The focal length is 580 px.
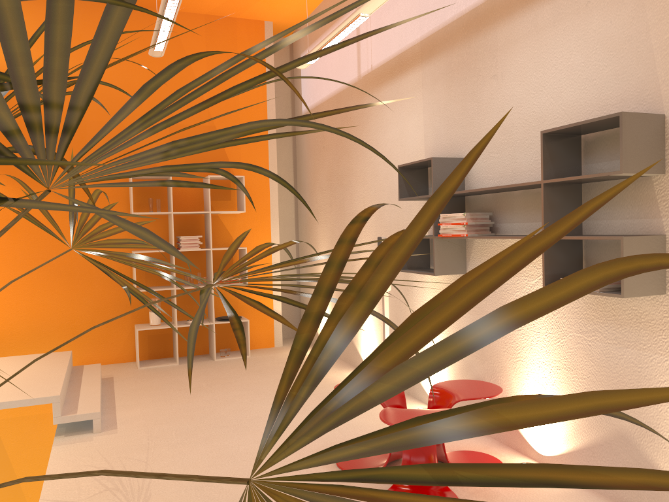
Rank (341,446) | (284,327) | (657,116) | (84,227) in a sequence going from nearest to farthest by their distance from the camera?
(341,446)
(84,227)
(657,116)
(284,327)

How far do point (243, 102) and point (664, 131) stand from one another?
16.5 ft

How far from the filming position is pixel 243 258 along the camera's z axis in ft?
5.20

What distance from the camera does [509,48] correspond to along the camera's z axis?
3.46m

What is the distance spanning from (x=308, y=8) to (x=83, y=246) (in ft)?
17.0

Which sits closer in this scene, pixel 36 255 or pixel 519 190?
pixel 519 190

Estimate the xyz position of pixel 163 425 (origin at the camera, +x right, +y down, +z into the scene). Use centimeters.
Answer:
(-124, 126, 419)

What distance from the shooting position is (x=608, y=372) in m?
2.87

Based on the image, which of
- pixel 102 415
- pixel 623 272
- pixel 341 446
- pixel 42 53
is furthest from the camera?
pixel 42 53

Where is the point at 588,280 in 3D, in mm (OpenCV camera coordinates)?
(272, 32, 621)

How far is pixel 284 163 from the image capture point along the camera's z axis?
744 cm

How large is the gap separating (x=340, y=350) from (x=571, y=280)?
0.90ft

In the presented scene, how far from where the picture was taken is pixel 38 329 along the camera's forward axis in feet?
19.6

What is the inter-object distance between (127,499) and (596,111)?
3.11 metres

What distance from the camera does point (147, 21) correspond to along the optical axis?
248 inches

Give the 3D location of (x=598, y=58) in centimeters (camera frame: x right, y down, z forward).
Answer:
(130, -95, 285)

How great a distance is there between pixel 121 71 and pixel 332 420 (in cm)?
639

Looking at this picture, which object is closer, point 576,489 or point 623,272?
point 623,272

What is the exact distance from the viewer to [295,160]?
7491 millimetres

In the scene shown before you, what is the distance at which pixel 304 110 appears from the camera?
6949mm

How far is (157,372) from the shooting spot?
229 inches

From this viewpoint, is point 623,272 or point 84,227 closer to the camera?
point 623,272

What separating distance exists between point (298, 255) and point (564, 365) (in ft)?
15.6
